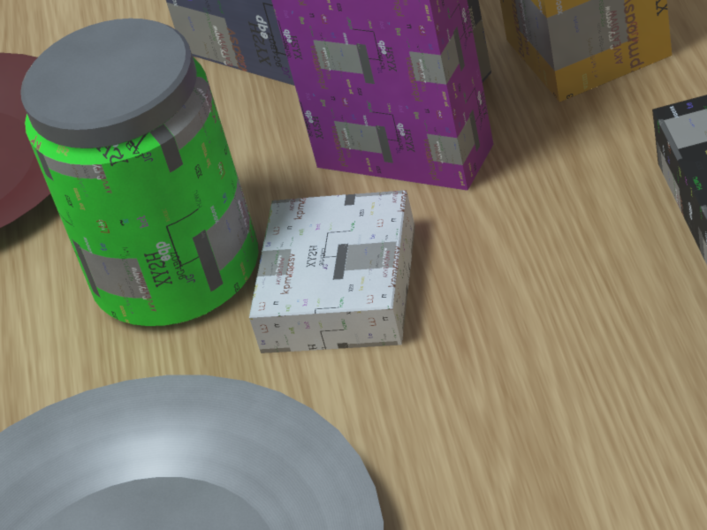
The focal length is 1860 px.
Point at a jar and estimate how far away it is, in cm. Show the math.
Pixel: (140, 170)
Opposite edges: (85, 27), (201, 315)
Size in the image = sqrt((201 - 85)^2 + (315 - 27)^2) = 310 px
True size: about 15.1 cm
Depth = focal length * true size / size in the image = 1860 * 15.1 / 310 = 90.6 cm
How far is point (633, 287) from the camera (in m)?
0.886
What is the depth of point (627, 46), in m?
0.989
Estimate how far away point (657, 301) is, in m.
0.876
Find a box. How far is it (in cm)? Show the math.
Pixel: (334, 273)
Opposite edges: (257, 276), (410, 267)
Size in the image = sqrt((410 - 257)^2 + (276 - 267)^2) = 153 px
True size: about 7.5 cm
Depth = focal length * true size / size in the image = 1860 * 7.5 / 153 = 91.2 cm
